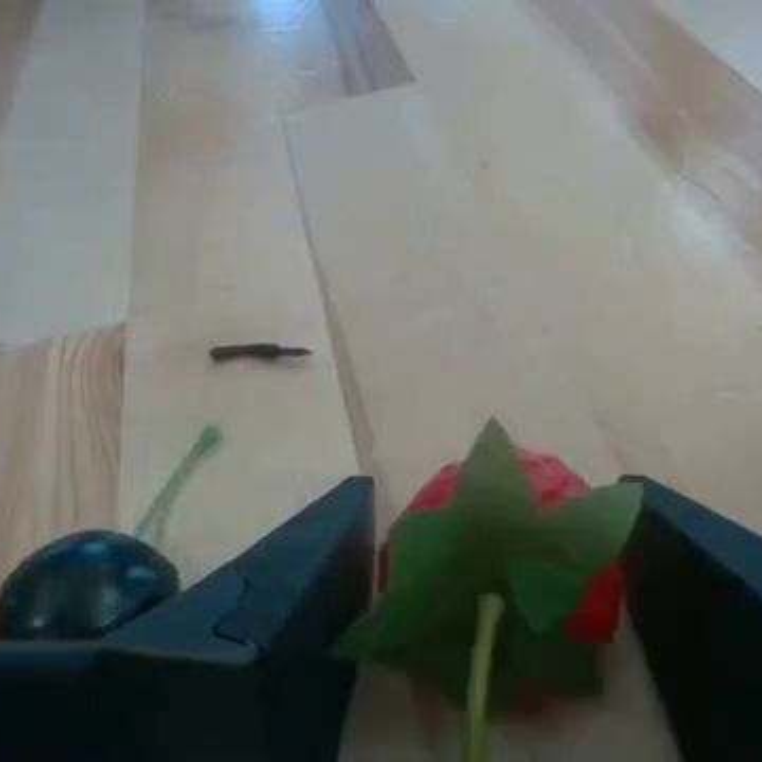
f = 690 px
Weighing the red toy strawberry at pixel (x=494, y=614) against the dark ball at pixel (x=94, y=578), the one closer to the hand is the red toy strawberry.
